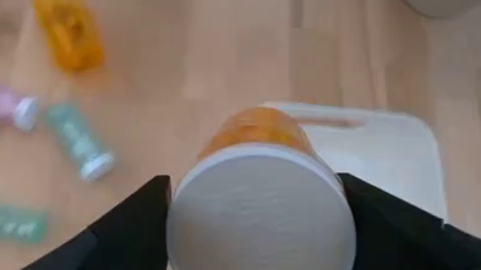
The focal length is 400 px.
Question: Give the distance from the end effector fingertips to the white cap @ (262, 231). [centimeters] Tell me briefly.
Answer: About 2.0 cm straight-line.

